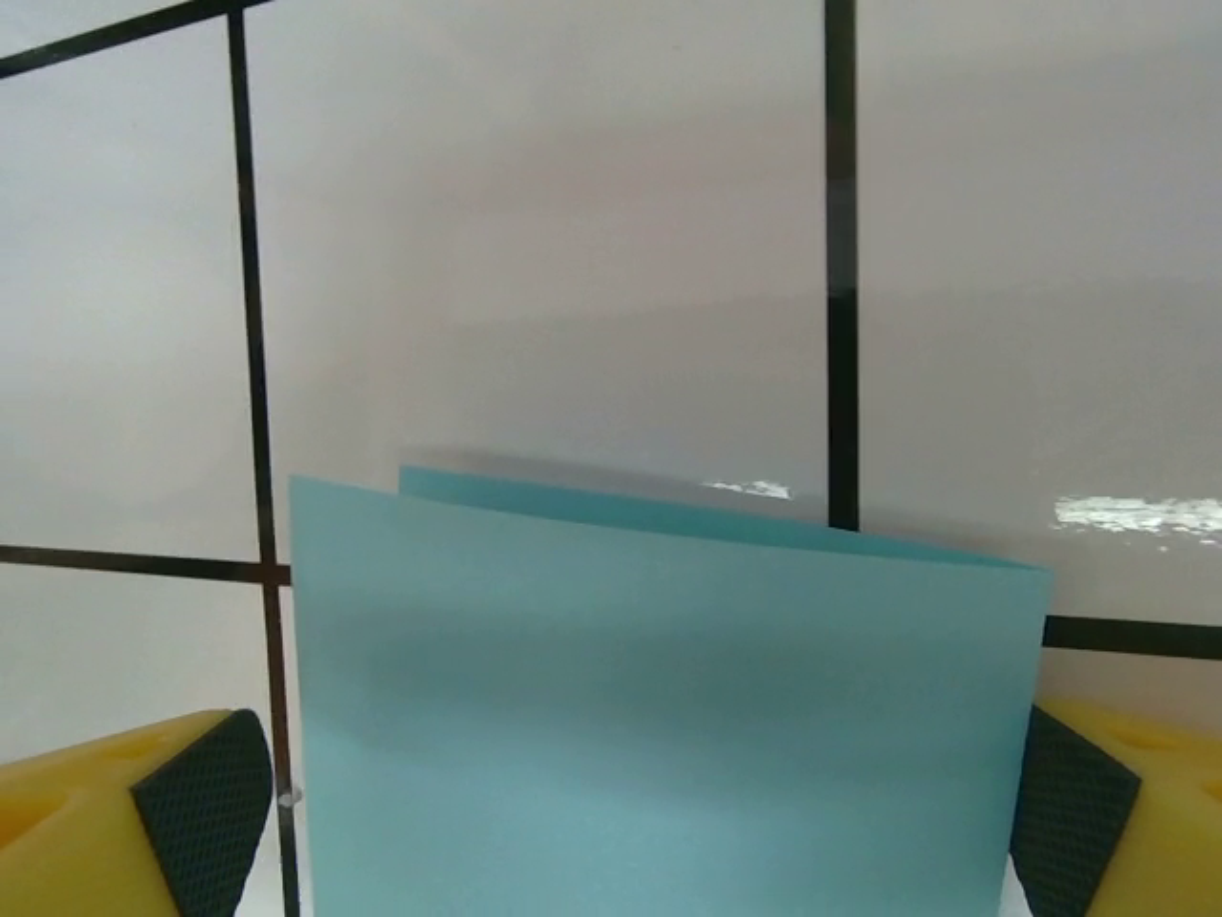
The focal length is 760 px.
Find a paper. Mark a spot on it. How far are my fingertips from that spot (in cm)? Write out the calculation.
Where the fingertips would meet: pixel (627, 745), depth: about 9.3 cm
Paper: pixel (650, 726), depth: about 10.6 cm
Forward = object depth - fingertip depth = 10.6 - 9.3 = 1.3 cm
Right of the fingertips: about 0.4 cm
Down from the fingertips: about 0.2 cm
Straight-line distance = sqrt(forward^2 + right^2 + down^2) = sqrt(1.3^2 + 0.4^2 + 0.2^2) = 1.4 cm
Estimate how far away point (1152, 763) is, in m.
0.071
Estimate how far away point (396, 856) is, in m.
0.126
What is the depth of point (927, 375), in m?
0.094
